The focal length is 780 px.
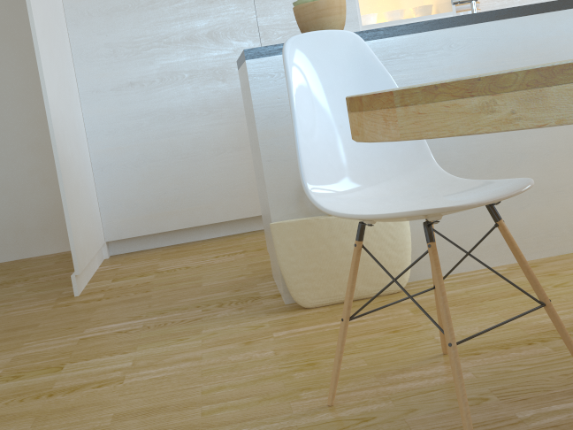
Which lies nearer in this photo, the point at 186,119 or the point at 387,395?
the point at 387,395

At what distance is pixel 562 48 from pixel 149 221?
260 cm

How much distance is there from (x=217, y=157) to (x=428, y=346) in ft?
8.60

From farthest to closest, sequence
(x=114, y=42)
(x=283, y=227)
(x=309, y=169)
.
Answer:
(x=114, y=42) → (x=283, y=227) → (x=309, y=169)

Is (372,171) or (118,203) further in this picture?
(118,203)

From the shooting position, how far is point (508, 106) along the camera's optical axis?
882 mm

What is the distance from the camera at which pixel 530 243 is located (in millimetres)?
3001

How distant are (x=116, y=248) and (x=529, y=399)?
3.33 m

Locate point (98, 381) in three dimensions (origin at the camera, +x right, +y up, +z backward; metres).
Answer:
(-0.56, -0.50, -2.37)

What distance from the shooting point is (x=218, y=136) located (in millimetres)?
4611

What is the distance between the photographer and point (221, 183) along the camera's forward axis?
465cm

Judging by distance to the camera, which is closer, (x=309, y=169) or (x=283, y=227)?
(x=309, y=169)

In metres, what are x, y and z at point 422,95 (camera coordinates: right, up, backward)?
(0.17, 0.15, -0.96)

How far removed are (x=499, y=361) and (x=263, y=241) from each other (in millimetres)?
2447

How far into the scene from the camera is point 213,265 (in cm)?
389

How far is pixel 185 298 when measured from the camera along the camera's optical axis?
3.28 m

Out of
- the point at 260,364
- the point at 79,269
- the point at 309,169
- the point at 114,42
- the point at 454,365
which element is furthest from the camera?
the point at 114,42

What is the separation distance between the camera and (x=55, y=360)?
8.77 ft

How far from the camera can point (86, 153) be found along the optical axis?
174 inches

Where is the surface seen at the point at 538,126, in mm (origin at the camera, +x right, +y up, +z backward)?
(277, 97, -866)

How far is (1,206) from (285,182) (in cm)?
292

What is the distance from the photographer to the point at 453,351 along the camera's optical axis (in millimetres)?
1599

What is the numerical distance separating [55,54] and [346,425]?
2.81 metres
